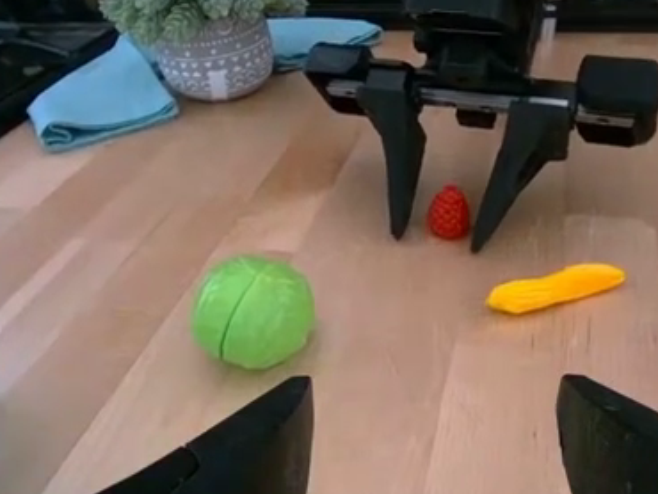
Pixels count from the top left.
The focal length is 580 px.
The width of the green cabbage-like ball near x=255, y=310 is 5 centimetres.
Seen from the camera, the green cabbage-like ball near x=255, y=310 lies at a depth of 23 centimetres.
